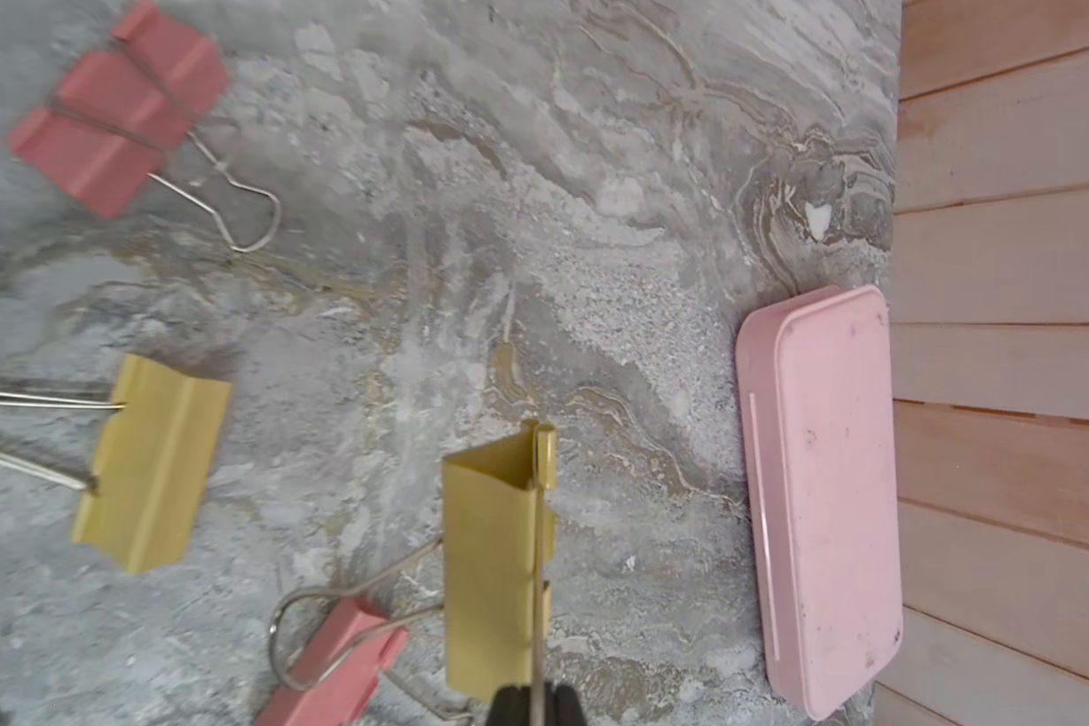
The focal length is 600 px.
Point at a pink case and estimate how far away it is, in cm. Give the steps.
Pixel: (824, 497)
Edge pixels: (809, 292), (830, 715)
Span in pixels = sqrt((830 - 809)^2 + (715 - 292)^2) = 424 px
Physical span ≈ 20.6 cm
Distance from the camera = focal length * physical span / span in pixels = 600 * 20.6 / 424 = 29.2 cm
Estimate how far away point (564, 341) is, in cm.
24.4
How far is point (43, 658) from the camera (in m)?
0.168
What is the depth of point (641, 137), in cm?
25.5
